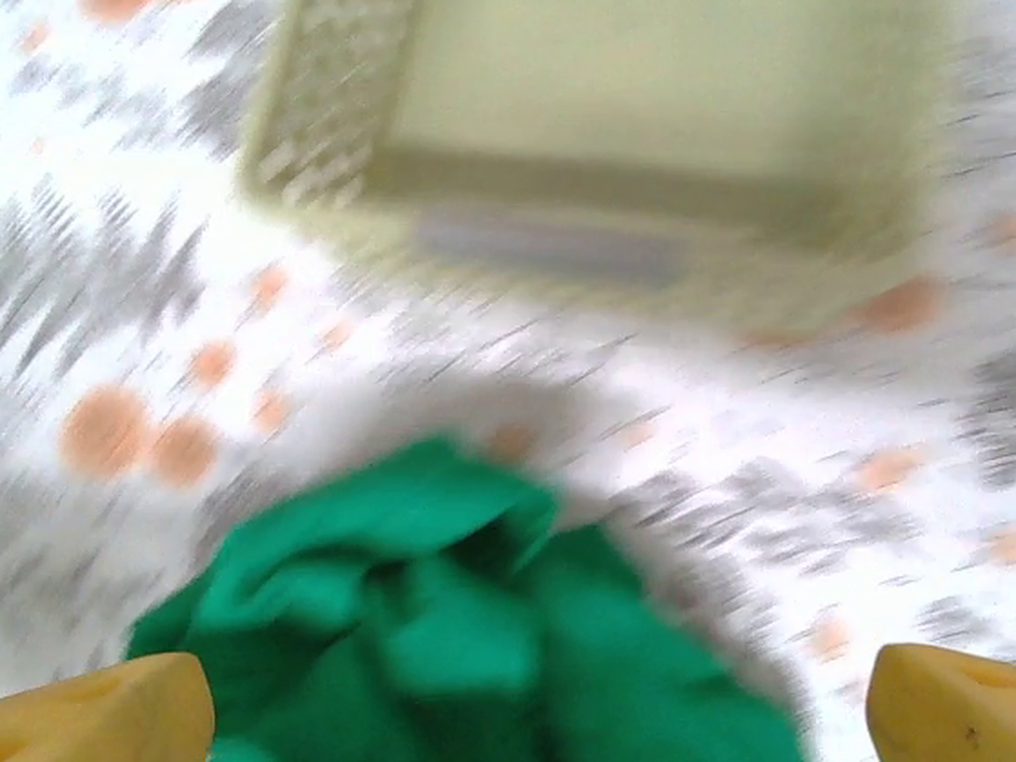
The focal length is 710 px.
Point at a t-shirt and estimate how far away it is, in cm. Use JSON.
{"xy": [471, 686], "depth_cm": 19.4}
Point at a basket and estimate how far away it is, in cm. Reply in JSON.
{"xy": [544, 250], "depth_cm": 29.5}
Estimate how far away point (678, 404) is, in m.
0.27
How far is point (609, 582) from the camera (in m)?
0.23
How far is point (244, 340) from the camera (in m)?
0.31
